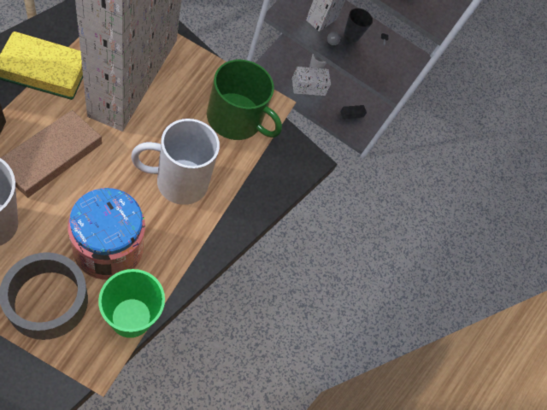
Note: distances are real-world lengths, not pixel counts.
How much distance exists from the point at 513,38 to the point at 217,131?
217.2 centimetres

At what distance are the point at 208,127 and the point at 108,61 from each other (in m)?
0.15

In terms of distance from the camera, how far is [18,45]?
0.80 meters

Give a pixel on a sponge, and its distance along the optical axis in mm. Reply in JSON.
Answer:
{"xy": [41, 66], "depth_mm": 798}

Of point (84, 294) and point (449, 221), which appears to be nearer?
point (84, 294)

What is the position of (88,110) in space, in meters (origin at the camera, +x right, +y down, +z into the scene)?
(-0.266, -0.136, 0.797)

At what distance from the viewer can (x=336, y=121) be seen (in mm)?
2067

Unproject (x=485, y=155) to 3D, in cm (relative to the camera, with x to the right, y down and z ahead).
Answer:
(83.8, -19.8, 219.3)

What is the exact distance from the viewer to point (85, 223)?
639 millimetres

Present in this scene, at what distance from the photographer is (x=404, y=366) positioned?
1.07 m

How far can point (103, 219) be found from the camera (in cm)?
64.6

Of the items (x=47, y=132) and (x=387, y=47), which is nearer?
(x=47, y=132)

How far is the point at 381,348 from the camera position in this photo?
1735 mm

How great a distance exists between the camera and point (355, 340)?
1.73m

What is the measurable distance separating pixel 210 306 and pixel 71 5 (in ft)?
3.29

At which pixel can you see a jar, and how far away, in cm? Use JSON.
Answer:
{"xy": [106, 232], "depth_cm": 64.0}

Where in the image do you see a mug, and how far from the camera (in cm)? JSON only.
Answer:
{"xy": [243, 91], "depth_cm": 88.3}

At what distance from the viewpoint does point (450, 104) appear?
2270mm

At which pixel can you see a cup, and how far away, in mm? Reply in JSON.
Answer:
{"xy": [132, 301], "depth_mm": 707}

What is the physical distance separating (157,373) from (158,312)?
0.99 meters

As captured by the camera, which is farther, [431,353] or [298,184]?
[431,353]
